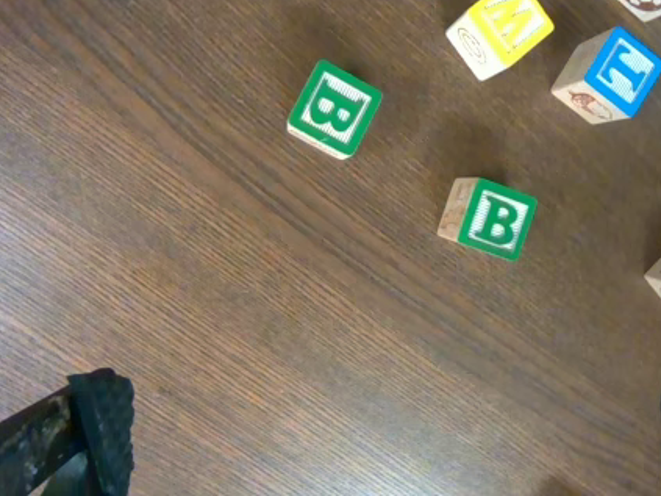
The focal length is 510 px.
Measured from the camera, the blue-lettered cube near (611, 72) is 23cm away.
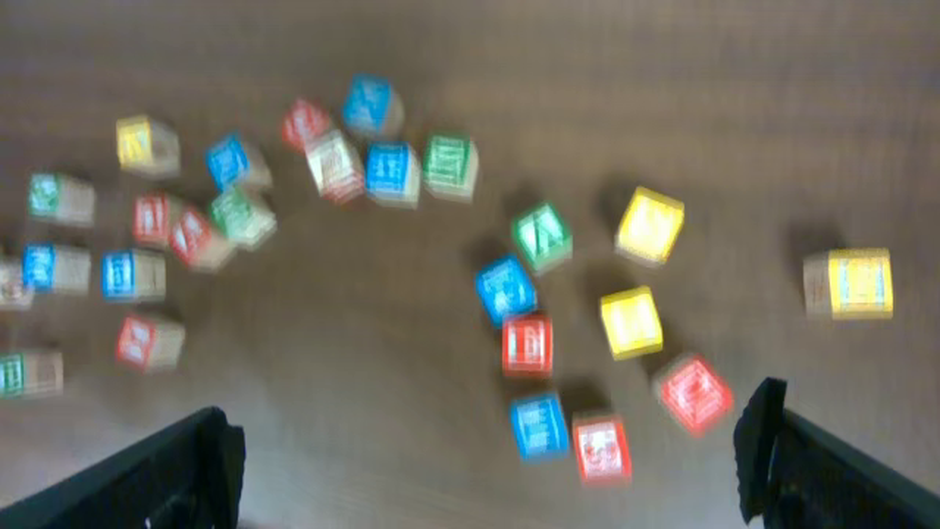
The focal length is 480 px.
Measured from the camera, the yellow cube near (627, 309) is 29cm away.
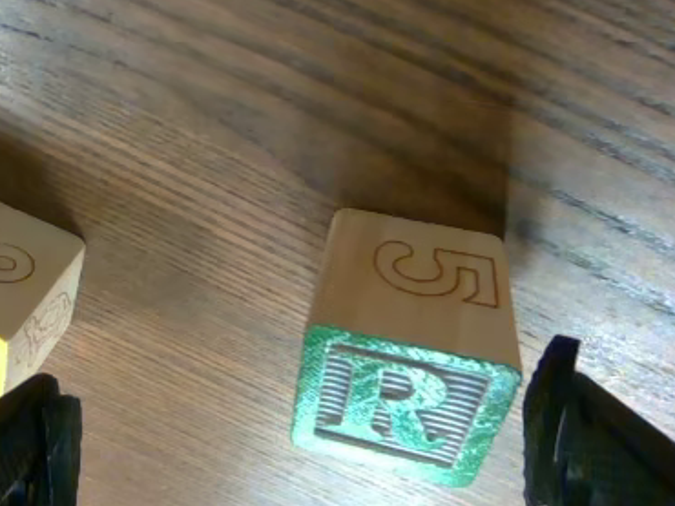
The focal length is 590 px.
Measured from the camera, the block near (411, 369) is 8cm away.
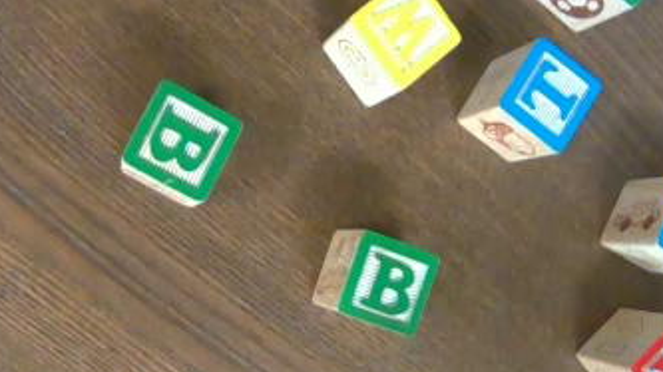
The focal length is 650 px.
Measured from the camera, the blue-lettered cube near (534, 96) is 23cm away.
